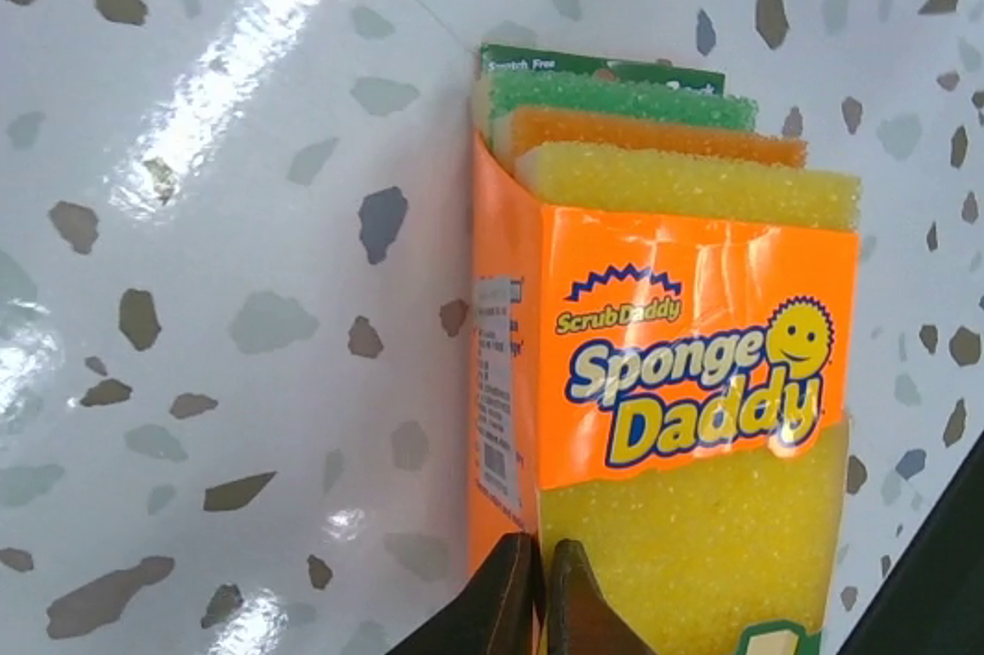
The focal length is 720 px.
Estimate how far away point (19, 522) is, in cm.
16.5
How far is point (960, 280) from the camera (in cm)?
27.0
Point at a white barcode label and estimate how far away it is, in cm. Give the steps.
Location: (492, 293)
Endpoints: (491, 280), (499, 500)
Apparent size = sqrt((499 - 491)^2 + (500 - 280)^2) = 220 px
Real size ≈ 4.8 cm
Distance = focal length * real size / apparent size = 720 * 4.8 / 220 = 15.7 cm
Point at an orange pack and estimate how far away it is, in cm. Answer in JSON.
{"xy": [650, 346], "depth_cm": 13.7}
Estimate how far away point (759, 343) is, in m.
0.144
